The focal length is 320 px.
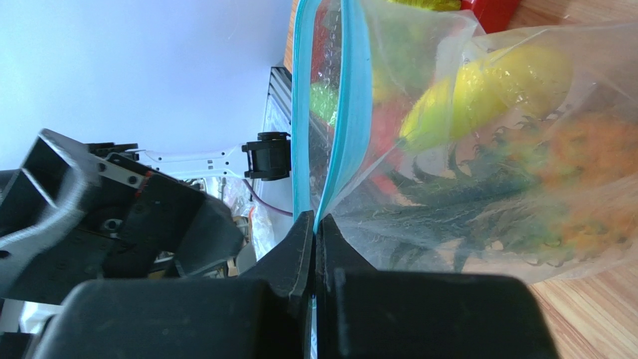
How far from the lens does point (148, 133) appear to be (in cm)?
84.5

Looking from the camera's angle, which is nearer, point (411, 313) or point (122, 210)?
point (411, 313)

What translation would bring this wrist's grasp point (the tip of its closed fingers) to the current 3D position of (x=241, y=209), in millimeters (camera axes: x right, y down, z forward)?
(-263, 93, 1006)

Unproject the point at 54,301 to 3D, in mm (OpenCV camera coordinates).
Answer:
(-163, 77, 200)

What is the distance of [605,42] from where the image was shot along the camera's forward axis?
0.791 feet

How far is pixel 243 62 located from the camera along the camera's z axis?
0.80 meters

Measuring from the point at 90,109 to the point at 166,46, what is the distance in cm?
24.1

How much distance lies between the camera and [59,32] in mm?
628

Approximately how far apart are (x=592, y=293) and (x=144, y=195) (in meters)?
0.36

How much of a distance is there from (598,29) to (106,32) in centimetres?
78.7

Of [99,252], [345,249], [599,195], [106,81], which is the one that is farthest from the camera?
[106,81]

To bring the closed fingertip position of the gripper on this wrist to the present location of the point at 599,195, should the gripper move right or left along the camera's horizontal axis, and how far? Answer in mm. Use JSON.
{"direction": "right", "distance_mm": 231}

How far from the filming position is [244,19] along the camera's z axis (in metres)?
0.73

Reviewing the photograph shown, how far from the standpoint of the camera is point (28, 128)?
0.73 meters

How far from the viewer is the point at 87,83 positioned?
709 millimetres

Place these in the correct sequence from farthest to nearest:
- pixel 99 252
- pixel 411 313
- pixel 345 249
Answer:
pixel 99 252 > pixel 345 249 > pixel 411 313

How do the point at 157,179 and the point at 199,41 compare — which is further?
the point at 199,41

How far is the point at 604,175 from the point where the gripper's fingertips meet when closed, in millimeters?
255

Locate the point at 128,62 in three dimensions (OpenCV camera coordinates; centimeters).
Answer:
(-41.5, -25.8, 70.9)

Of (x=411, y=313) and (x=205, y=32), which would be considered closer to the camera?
(x=411, y=313)

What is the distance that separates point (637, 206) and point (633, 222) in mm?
14

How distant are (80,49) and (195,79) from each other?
0.23m

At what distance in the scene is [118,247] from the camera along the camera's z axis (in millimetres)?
214

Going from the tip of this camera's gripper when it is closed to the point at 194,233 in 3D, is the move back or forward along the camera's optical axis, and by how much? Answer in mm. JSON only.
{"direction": "forward", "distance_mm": 70}

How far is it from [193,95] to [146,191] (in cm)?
67.1

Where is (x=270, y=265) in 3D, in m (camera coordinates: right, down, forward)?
(-0.012, 0.022, 0.084)

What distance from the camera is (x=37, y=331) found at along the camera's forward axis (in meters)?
0.21
